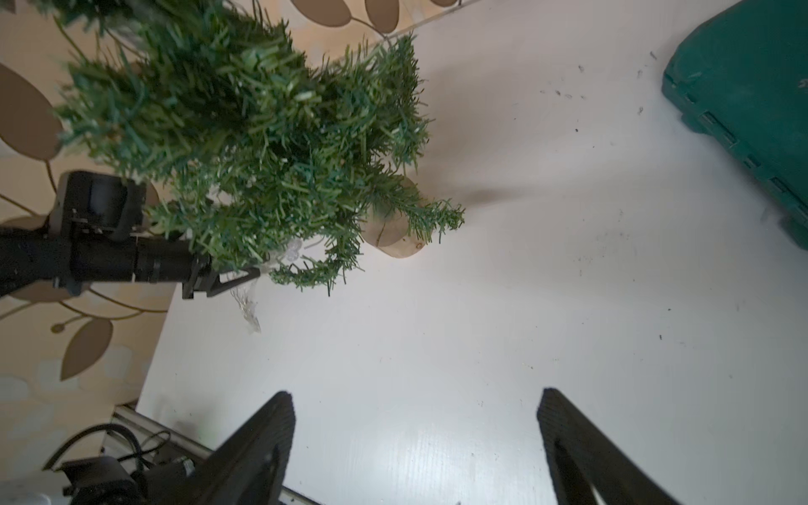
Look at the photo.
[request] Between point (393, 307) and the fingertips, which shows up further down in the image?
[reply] the fingertips
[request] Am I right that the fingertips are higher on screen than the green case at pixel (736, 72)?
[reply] no
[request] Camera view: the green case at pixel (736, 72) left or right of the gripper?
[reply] right
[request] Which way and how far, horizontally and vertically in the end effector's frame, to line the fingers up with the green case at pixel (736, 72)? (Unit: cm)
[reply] 26.6 centimeters right, 10.5 centimeters up
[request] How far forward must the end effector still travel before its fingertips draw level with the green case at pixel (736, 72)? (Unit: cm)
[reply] 20.7 centimeters
